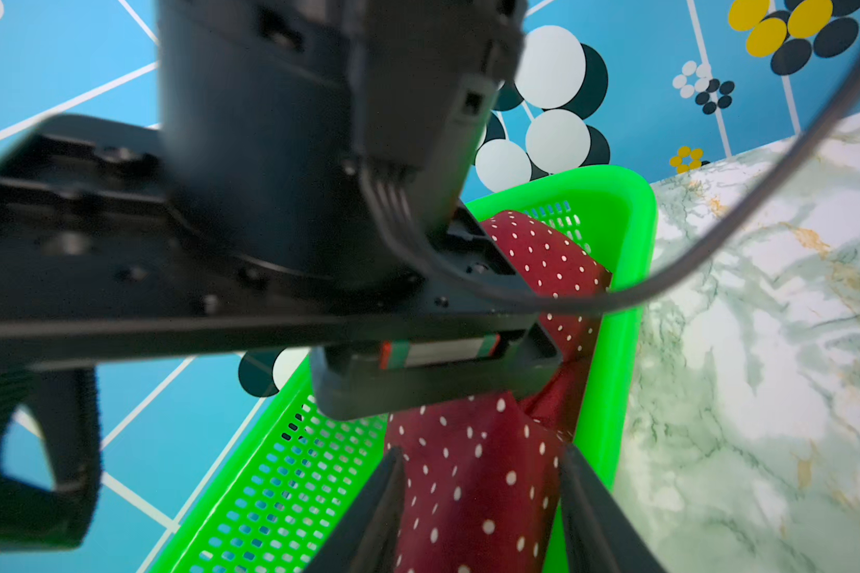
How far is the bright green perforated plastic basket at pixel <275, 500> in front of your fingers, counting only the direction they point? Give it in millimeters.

100 mm

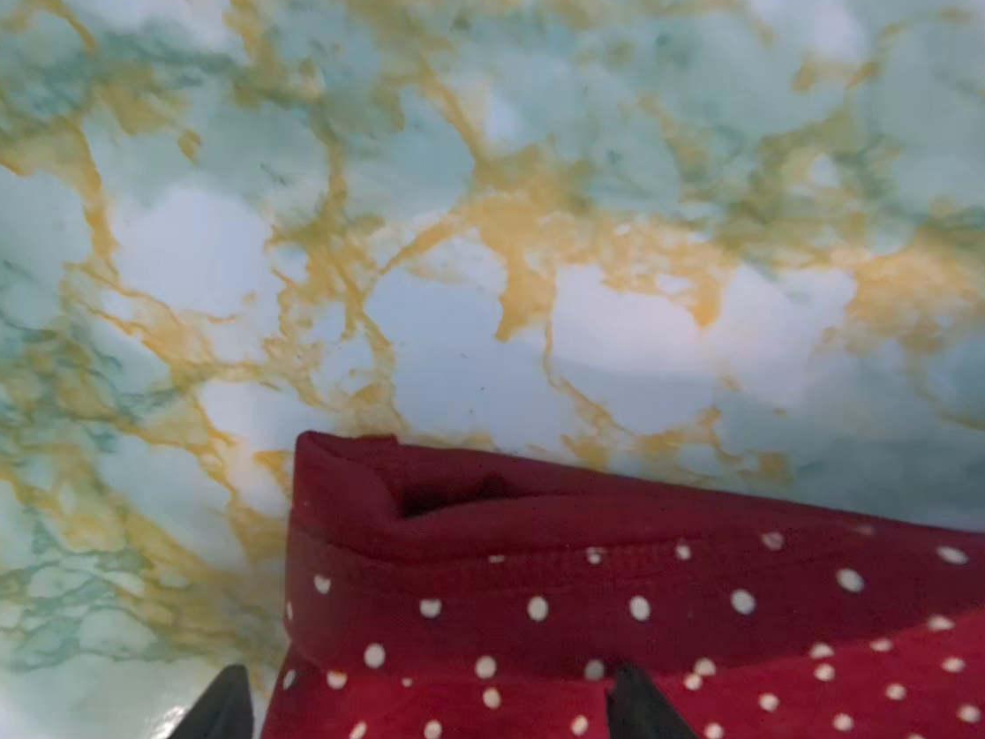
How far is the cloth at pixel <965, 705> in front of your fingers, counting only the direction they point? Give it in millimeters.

19 mm

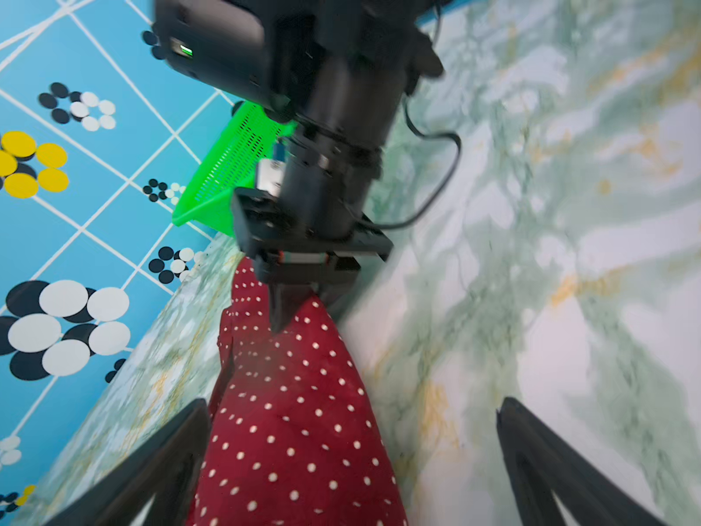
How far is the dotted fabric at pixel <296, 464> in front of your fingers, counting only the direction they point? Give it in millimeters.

19 mm

